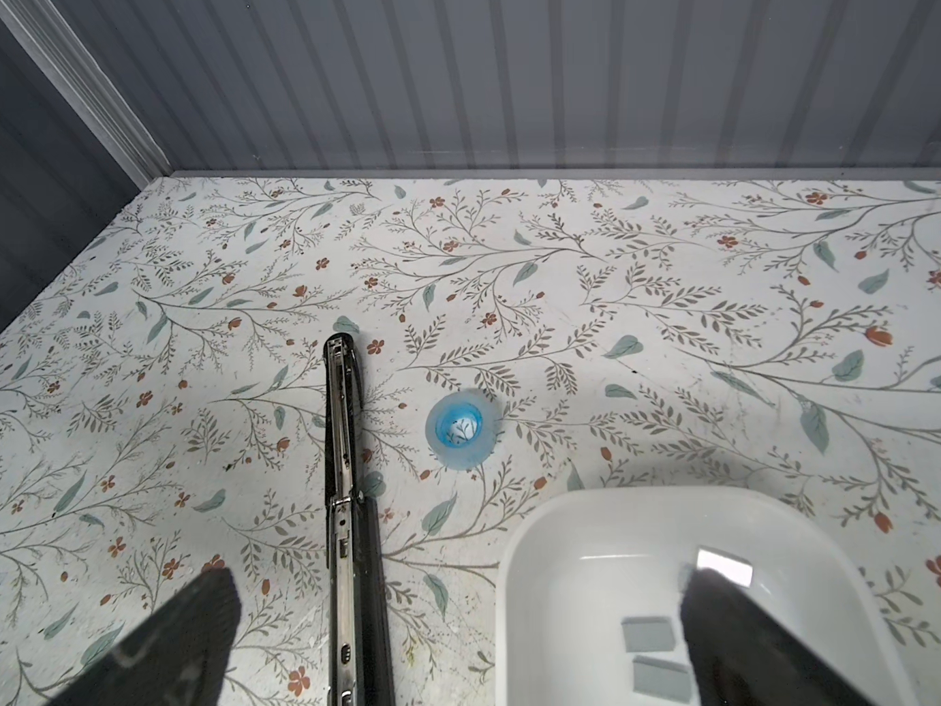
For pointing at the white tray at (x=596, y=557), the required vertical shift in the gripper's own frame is down.
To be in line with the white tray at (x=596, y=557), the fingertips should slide 85 millimeters right.
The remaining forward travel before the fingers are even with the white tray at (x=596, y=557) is 128 millimeters.
